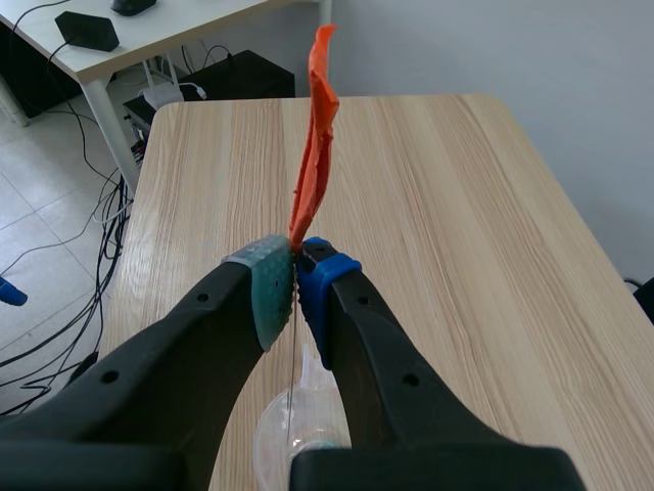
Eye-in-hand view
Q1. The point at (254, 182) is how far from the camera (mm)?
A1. 567

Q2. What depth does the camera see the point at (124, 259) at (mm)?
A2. 475

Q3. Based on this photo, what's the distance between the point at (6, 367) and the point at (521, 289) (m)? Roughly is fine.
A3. 1.37

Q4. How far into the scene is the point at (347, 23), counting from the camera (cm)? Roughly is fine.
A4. 117

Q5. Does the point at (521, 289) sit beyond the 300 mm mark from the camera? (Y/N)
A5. Y

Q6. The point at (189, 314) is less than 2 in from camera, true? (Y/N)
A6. N

